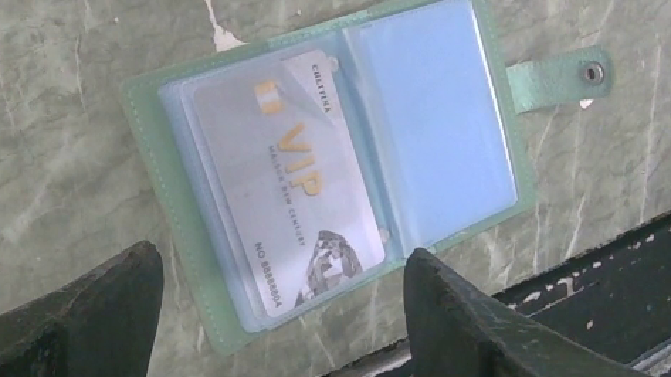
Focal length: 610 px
the sage-green card holder range from camera (inches): 9.0
the thin pale grey credit card depth value (inches): 8.6
the thin pale grey credit card span (inches): 3.3
